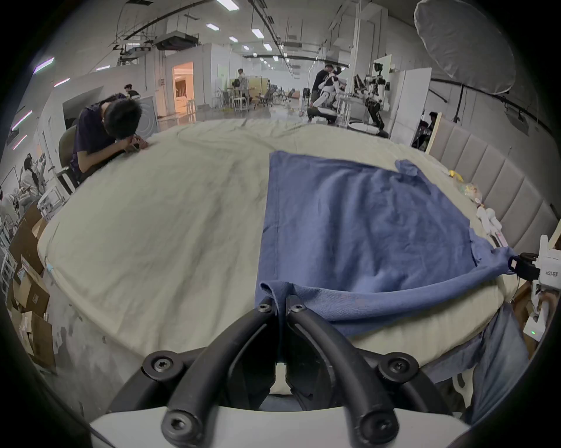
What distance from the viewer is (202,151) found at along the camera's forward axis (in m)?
0.454

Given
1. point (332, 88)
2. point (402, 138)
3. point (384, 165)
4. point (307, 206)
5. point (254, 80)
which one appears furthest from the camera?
point (254, 80)

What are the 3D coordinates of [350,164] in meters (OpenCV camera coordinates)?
(0.193, -0.167, 0.417)

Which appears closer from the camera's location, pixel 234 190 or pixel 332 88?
pixel 234 190

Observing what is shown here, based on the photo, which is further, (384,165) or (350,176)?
(384,165)

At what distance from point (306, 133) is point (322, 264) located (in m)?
0.653

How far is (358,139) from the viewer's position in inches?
28.49

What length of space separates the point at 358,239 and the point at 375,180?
23.6 centimetres

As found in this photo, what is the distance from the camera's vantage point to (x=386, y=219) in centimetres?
27.3

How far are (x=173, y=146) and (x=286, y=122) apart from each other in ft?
2.034

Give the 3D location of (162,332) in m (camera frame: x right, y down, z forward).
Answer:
(-0.128, 0.117, 0.124)

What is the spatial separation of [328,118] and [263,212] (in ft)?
13.119

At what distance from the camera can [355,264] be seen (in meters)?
0.203

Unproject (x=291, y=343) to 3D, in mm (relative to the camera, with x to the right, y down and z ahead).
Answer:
(6, 67, 78)

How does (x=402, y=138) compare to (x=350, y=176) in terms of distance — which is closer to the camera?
(x=350, y=176)

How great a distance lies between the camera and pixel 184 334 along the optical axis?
0.129 meters

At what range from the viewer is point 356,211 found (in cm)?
28.0

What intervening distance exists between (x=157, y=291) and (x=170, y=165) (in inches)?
14.77

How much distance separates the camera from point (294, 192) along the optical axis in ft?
1.001

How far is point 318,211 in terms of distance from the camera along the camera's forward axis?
0.268 meters

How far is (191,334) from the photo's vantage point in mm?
131

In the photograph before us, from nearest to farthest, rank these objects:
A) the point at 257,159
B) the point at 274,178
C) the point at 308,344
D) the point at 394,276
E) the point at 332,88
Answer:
the point at 308,344
the point at 394,276
the point at 274,178
the point at 257,159
the point at 332,88

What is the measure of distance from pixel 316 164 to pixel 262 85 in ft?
22.540
